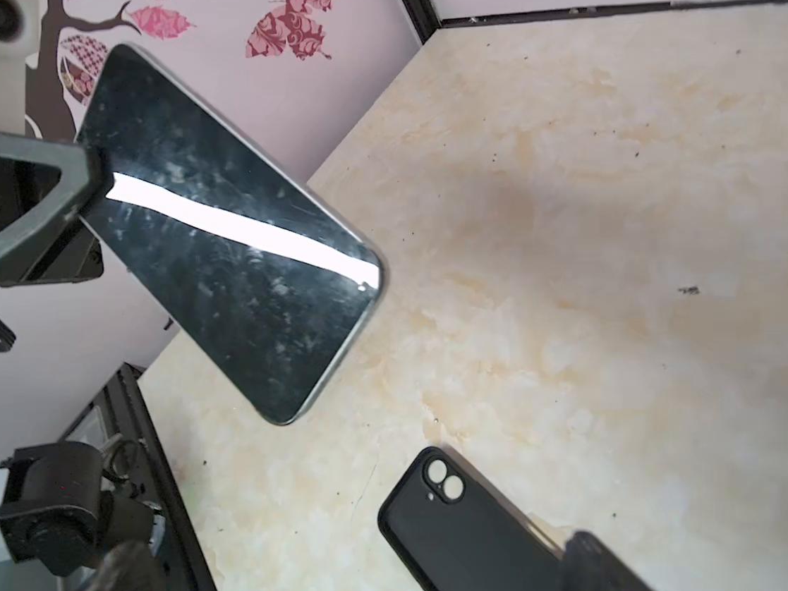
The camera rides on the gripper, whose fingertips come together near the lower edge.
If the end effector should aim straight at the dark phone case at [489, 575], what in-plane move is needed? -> 9.0 cm right / 20.3 cm down
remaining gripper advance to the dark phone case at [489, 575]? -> 13.3 cm
